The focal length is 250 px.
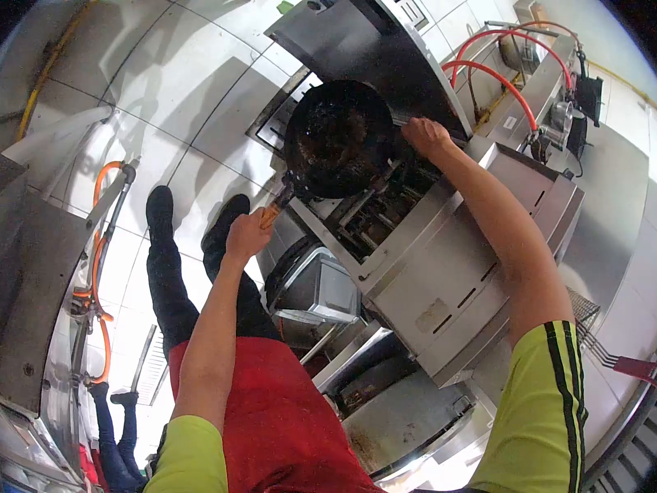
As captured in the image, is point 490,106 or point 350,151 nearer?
point 350,151

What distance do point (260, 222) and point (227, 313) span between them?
0.224 meters

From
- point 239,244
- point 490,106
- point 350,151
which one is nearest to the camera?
point 239,244

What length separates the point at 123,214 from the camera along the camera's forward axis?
75.7cm

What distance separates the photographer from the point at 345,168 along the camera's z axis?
693 mm

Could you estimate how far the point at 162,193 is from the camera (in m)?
0.789

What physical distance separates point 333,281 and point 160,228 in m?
0.652

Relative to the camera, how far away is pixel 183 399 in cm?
23.2

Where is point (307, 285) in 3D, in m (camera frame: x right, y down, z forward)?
(-0.060, 0.110, 0.711)

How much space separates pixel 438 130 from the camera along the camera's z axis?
391 millimetres

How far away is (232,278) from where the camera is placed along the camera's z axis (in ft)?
1.431

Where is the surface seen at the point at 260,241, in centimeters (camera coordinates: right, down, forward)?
(-14.6, -1.2, 52.9)

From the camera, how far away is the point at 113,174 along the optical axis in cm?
66.1

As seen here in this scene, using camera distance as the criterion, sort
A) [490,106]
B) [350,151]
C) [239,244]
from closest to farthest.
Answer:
[239,244]
[350,151]
[490,106]

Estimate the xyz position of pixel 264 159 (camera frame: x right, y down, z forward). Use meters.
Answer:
(-0.249, -0.348, 0.930)

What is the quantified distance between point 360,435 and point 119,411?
2.074 metres

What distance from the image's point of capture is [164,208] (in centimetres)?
78.4

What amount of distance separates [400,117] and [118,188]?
2.589 feet

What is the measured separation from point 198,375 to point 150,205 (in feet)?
2.611

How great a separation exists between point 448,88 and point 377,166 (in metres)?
0.357

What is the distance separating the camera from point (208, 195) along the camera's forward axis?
0.894 metres
